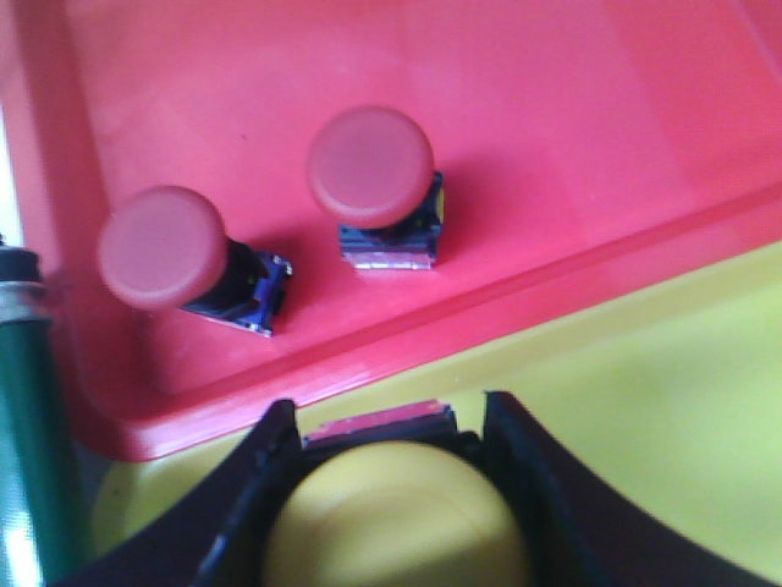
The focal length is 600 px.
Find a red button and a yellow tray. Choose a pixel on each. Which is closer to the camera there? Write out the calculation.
Red button: pixel (370, 170), depth ~ 17.8 cm
Yellow tray: pixel (655, 382), depth ~ 23.1 cm
Comparison: 17.8 < 23.1
Closer: red button
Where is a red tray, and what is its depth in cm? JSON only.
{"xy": [604, 133], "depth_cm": 25.5}
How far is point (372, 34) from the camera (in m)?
0.28
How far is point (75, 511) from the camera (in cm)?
18.1
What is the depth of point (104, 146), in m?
0.28
